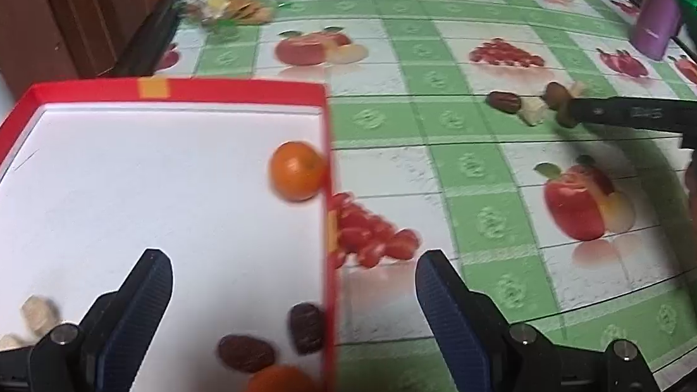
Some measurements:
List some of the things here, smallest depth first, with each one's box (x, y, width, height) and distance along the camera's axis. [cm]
1. dried red date: [217, 334, 59, 40]; 16.6 cm
2. dried red date: [288, 302, 37, 53]; 17.4 cm
3. orange fruit: [269, 141, 57, 61]; 22.4 cm
4. dried red date: [486, 91, 36, 24]; 28.8 cm

